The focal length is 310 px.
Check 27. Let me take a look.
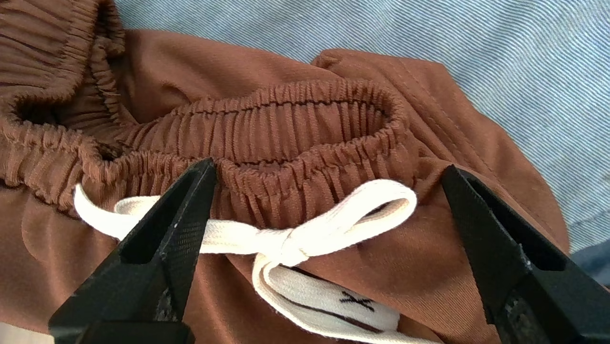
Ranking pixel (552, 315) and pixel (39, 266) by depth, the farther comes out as pixel (39, 266).
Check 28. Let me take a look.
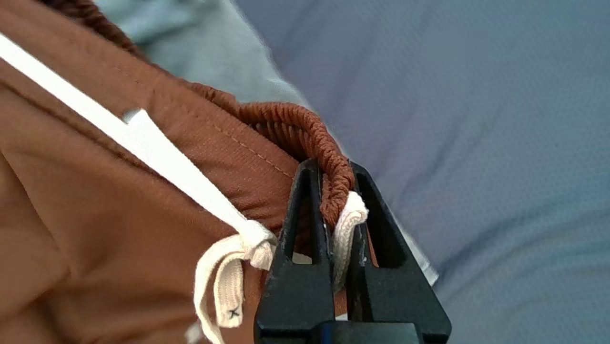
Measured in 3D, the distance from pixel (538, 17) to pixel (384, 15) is 5.4 inches.
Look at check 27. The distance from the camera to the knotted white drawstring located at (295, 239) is 4.0 inches.
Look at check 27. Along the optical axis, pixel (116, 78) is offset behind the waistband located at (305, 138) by 1.5 inches.
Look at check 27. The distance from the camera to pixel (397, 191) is 3.9 inches.
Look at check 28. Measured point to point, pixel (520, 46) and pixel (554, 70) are 1.4 inches apart.
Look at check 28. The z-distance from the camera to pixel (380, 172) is 10.8 inches.
